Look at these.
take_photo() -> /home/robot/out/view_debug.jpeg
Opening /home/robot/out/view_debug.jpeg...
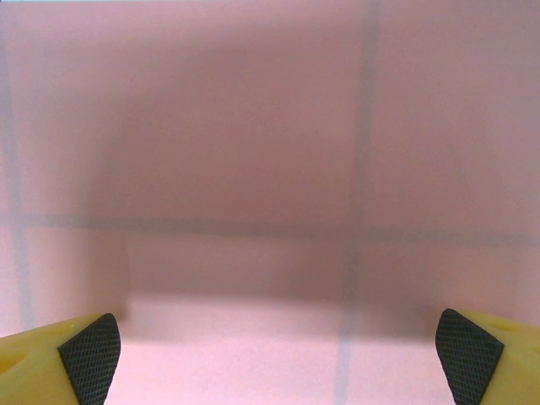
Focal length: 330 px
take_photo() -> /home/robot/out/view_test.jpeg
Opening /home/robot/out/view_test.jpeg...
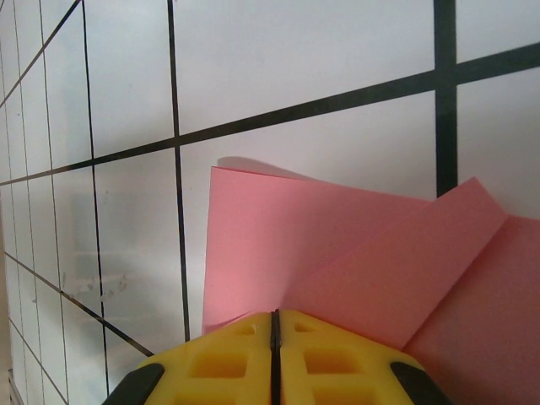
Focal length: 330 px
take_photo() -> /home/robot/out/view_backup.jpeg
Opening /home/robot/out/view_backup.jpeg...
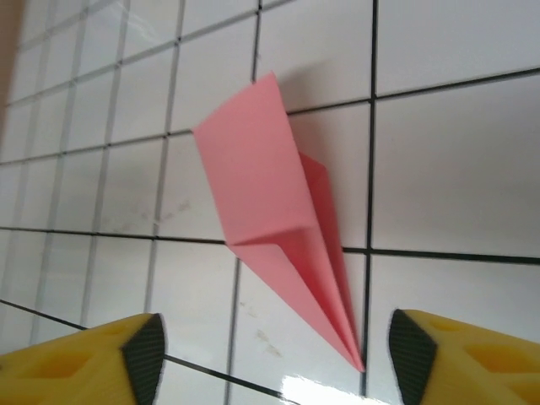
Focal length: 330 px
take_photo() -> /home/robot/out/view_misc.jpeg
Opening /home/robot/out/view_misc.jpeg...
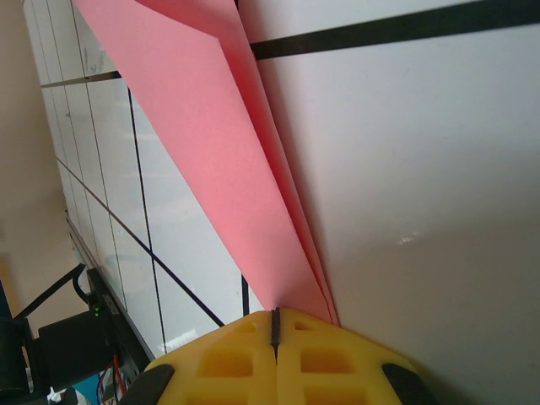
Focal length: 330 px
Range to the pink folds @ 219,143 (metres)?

0.091 m

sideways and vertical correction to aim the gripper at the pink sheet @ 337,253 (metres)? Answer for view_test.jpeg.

0.014 m right, 0.027 m up

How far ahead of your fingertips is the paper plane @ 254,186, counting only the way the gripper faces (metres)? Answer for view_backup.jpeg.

0.145 m

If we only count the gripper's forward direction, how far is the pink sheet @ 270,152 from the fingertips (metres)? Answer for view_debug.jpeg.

0.021 m

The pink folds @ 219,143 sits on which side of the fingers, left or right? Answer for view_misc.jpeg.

Left

